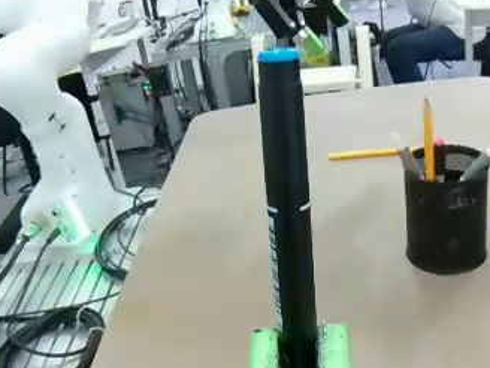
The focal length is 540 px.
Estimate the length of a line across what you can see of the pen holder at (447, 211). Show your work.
Physical size ≈ 12.2 cm
Edge pixels: (444, 147), (449, 273)
Size in pixels = sqrt((449 - 444)^2 + (273 - 147)^2) = 126 px
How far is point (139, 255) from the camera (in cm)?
60.7
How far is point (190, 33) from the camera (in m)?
2.351
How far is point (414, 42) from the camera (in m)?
2.894
